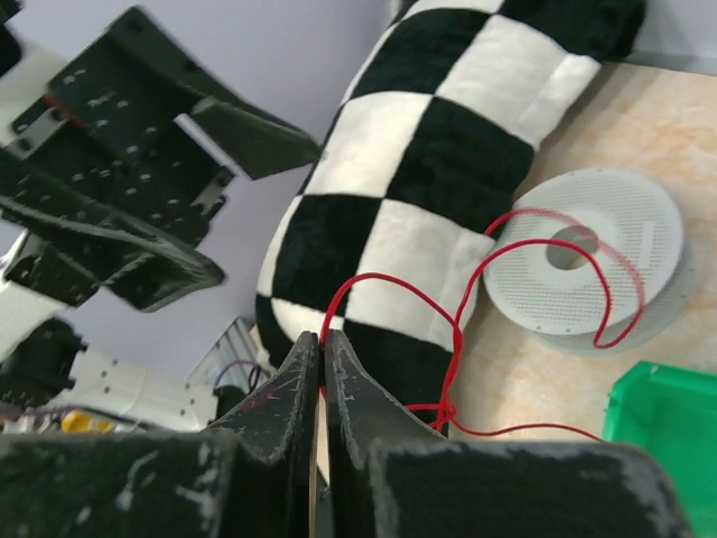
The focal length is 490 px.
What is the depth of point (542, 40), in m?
0.609
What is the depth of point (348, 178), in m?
0.615
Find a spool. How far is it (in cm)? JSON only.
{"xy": [540, 279], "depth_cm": 52.2}
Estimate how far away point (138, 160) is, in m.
0.242
